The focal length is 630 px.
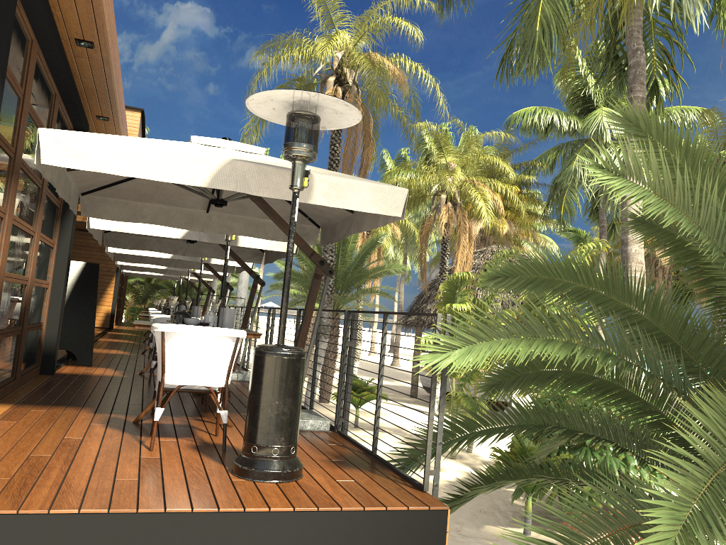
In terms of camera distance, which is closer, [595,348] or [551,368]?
[595,348]

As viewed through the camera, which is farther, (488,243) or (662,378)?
(488,243)

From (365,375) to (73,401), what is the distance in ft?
94.8

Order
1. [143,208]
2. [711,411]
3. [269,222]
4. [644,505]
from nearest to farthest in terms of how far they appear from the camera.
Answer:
[711,411], [644,505], [143,208], [269,222]

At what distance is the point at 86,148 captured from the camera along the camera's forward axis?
12.5ft

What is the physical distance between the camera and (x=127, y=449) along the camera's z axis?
3.86 metres

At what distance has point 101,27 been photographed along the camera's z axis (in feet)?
15.9

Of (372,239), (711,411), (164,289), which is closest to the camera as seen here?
(711,411)

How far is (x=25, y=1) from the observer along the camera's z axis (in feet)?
13.9

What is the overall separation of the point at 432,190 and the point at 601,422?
17666 mm

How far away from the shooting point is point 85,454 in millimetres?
3642

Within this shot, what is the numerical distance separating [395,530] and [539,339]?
1298 millimetres

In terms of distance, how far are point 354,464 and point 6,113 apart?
3359mm

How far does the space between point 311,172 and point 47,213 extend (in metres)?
3.58

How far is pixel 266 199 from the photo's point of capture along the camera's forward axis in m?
6.11

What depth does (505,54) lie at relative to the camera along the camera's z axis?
13.3 meters

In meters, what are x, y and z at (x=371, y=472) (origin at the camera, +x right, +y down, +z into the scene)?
(0.05, 1.29, 3.82)

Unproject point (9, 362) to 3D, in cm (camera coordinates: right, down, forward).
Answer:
(-307, 89, 546)

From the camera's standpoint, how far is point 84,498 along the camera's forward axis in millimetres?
2880

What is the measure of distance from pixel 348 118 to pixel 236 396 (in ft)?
12.7

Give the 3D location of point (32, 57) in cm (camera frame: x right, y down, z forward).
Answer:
(-252, -154, 479)

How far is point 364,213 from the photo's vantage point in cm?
536

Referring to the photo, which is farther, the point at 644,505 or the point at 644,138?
the point at 644,138
